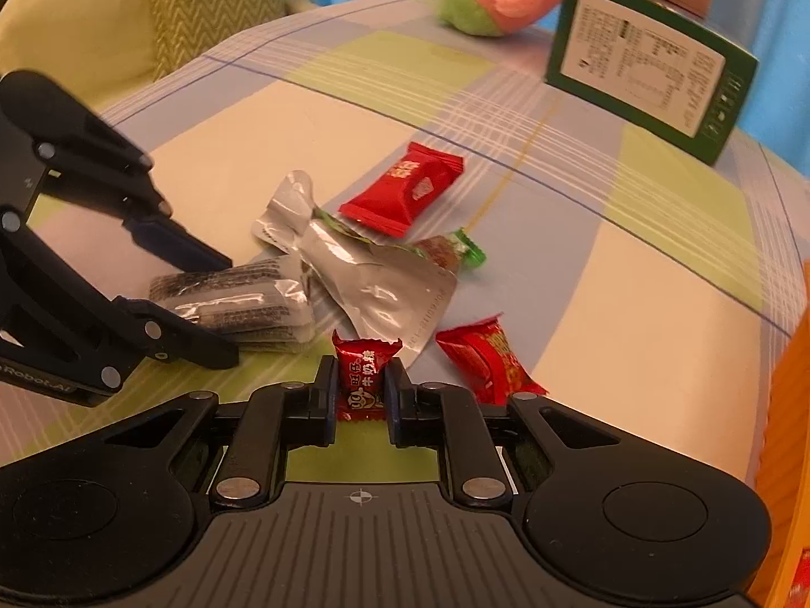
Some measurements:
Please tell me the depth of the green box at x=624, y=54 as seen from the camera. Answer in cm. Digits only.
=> 30.3
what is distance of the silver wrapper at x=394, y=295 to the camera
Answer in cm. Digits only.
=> 18.3
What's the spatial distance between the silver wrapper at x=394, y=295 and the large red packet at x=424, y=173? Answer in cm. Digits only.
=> 7.9
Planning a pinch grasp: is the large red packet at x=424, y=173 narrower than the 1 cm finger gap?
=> no
